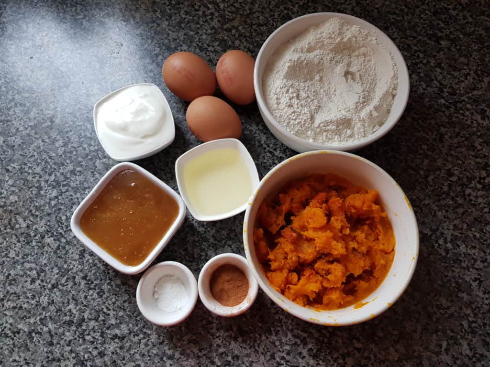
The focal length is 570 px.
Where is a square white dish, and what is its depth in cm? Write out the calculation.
Position in the image: (95, 194)
Opposite edges: (78, 238), (181, 198)
Span in the image = √((181 - 78)² + (238 - 198)²) = 110 px
True span ≈ 11.2 cm
Distance from the camera = focal length × true span / span in the image = 570 × 11.2 / 110 = 58.0 cm
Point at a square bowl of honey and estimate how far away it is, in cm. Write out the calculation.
Position in the image: (128, 218)
Opposite edges: (87, 247), (170, 187)
Span in the image = √((170 - 87)² + (247 - 187)²) = 102 px
True span ≈ 10.4 cm
Distance from the camera = focal length × true span / span in the image = 570 × 10.4 / 102 = 58.1 cm
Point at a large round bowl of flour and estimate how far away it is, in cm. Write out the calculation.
Position in the image: (330, 83)
Opposite edges: (253, 79), (408, 86)
Span in the image = √((408 - 253)² + (86 - 79)²) = 155 px
True span ≈ 15.9 cm
Distance from the camera = focal length × true span / span in the image = 570 × 15.9 / 155 = 58.5 cm
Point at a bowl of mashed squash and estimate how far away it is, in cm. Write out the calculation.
Position in the image: (330, 237)
Opposite edges: (268, 172), (392, 303)
Span in the image = √((392 - 268)² + (303 - 172)²) = 180 px
True span ≈ 16.9 cm
Distance from the camera = focal length × true span / span in the image = 570 × 16.9 / 180 = 53.5 cm
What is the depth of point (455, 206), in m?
0.611
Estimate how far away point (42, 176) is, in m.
0.637
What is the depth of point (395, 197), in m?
0.530
